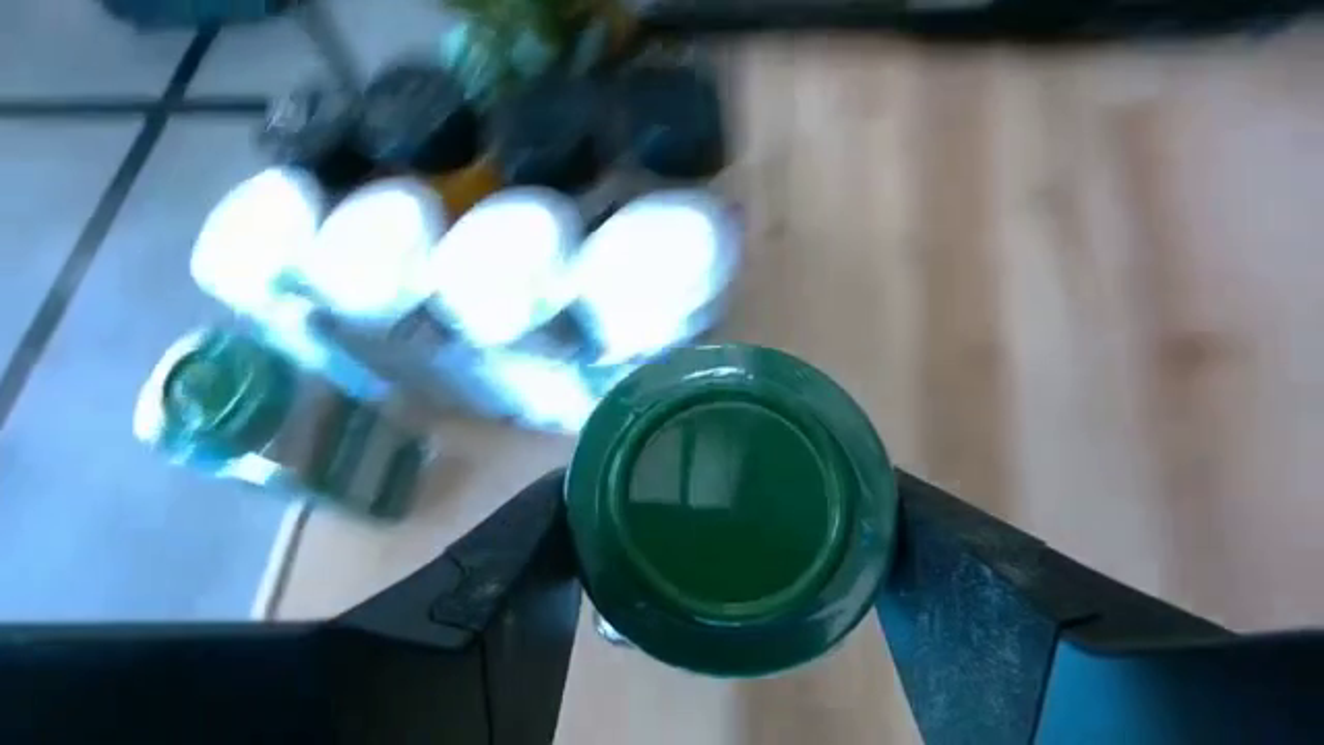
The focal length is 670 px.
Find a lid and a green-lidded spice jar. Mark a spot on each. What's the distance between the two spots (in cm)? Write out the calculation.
Lid: pixel (365, 257), depth ~ 21.7 cm
Green-lidded spice jar: pixel (241, 414), depth ~ 20.1 cm
Difference in the image plane ~ 5.9 cm
Depth difference = 21.7 - 20.1 = 1.6 cm
Straight-line distance = sqrt(difference in the image plane**2 + depth difference**2) = sqrt(5.9**2 + 1.6**2) = 6.1 cm
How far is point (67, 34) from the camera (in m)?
1.993
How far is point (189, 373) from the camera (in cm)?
20.9
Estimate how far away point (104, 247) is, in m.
1.606
